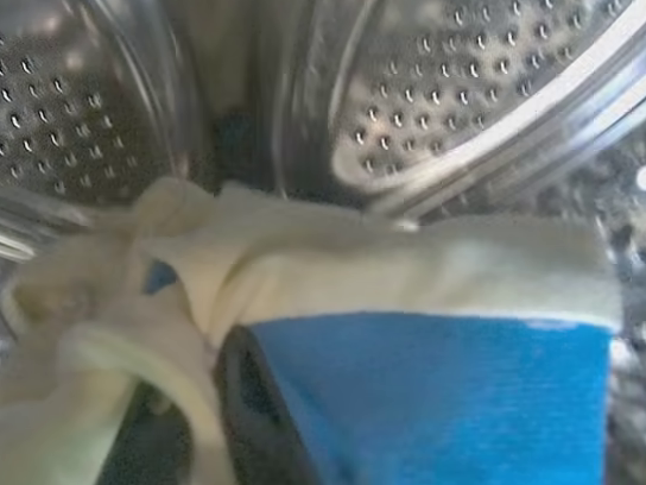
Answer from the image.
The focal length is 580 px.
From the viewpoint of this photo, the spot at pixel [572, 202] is 27.4 centimetres away.
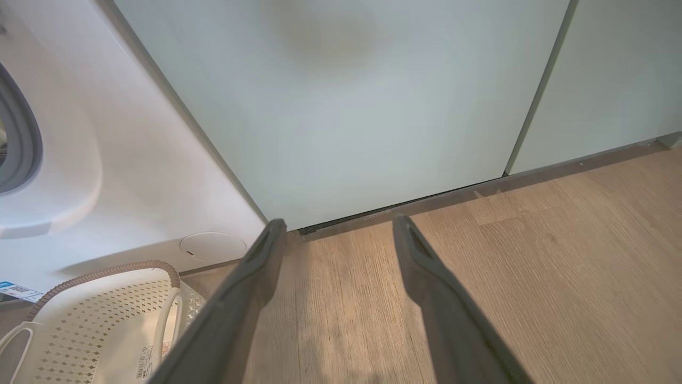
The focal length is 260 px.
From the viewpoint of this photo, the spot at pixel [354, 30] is 23.8 centimetres away.
